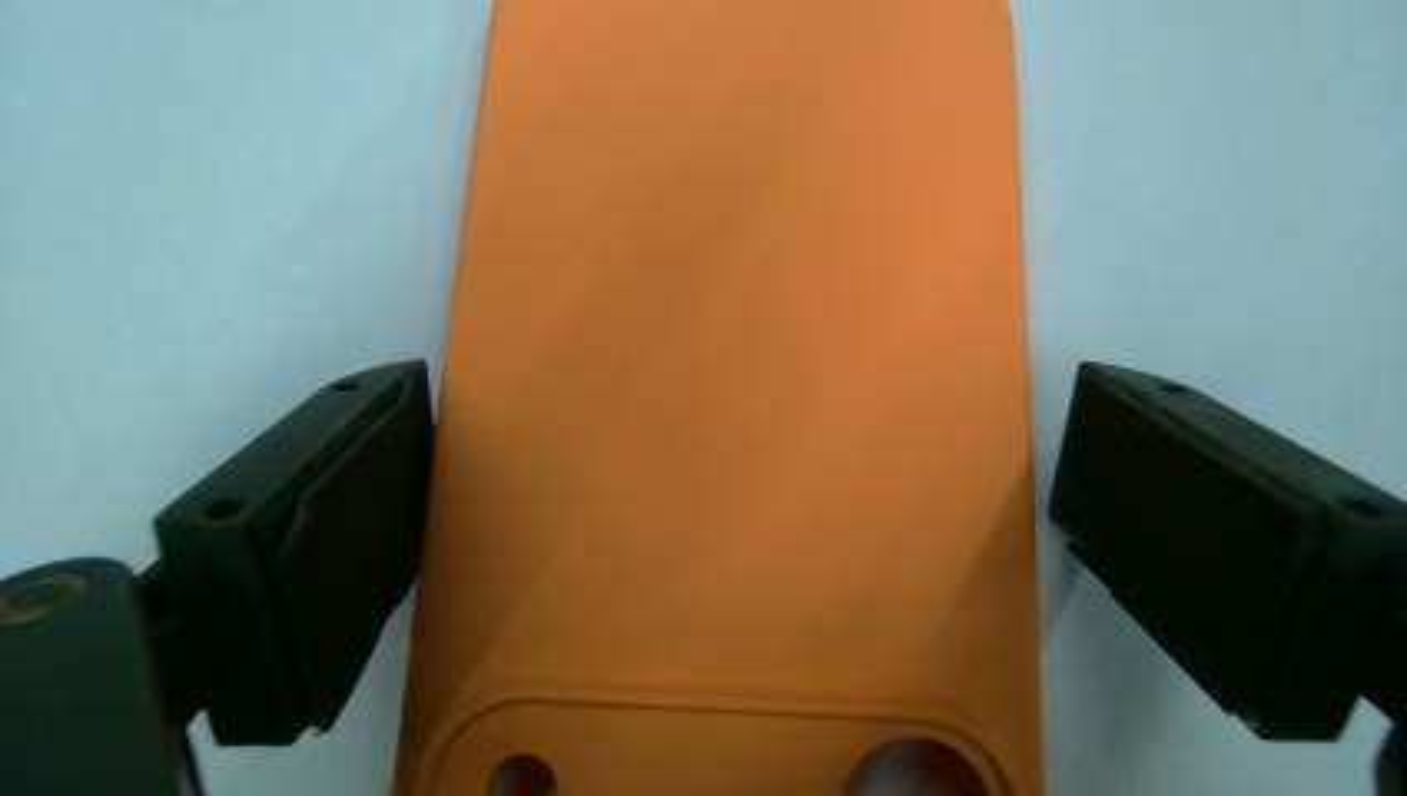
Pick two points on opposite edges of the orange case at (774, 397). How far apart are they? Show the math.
Physical size ≈ 7.0 cm
Endpoints: (446, 397), (1027, 397)
Size in pixels = 1027 − 446 = 581 px
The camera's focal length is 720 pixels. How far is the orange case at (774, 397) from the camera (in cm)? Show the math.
Depth = focal length × physical size ÷ size in pixels = 720 × 7.0 ÷ 581 = 8.7 cm
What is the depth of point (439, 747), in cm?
7.7
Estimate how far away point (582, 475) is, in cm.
8.5
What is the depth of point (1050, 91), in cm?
11.5
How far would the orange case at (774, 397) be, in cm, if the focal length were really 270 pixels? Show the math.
Depth = focal length × physical size ÷ size in pixels = 270 × 7.0 ÷ 581 = 3.3 cm
